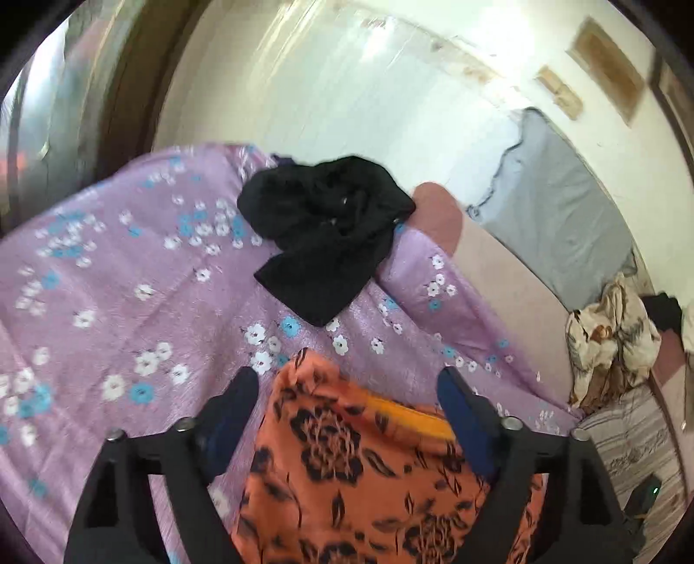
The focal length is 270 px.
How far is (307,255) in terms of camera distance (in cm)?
36.3

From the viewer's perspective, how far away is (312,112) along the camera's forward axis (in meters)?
0.62

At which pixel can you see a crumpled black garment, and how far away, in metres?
(329, 234), 0.379 metres

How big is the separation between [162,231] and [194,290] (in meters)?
0.11

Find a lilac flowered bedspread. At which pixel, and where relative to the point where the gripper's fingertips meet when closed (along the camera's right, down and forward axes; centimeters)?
(130, 303), offset (-21.9, -2.9, 7.4)

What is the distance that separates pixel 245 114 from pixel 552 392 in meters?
1.22

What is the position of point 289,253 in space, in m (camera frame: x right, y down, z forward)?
(-0.078, -0.061, 0.357)

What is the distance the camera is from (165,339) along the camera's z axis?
0.21m

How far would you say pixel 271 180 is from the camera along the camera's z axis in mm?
382

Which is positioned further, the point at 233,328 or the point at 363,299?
the point at 363,299

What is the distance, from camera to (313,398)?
23.3 cm

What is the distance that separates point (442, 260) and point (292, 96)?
627 mm

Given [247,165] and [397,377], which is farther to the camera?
[247,165]

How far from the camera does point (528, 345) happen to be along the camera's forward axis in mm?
505

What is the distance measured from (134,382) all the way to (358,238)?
0.36m

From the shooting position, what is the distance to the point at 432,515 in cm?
18.7

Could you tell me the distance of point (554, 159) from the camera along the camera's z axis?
1.490 feet

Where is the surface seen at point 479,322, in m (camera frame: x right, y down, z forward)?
(0.273, 0.051, 0.496)

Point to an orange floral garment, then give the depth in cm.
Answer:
(368,472), 20.5 cm
